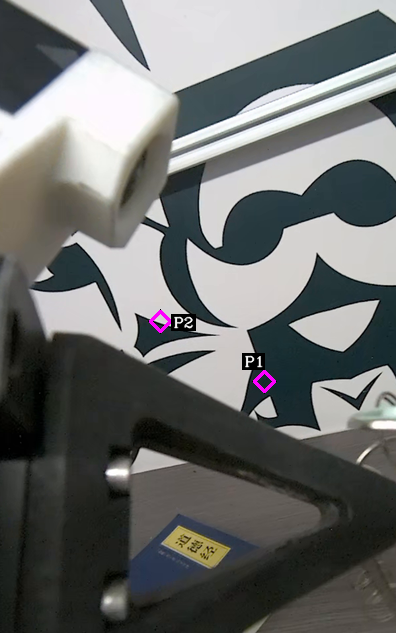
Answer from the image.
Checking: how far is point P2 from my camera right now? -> 66.6 centimetres.
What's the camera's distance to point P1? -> 66.4 centimetres.
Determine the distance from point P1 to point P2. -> 16.8 centimetres.
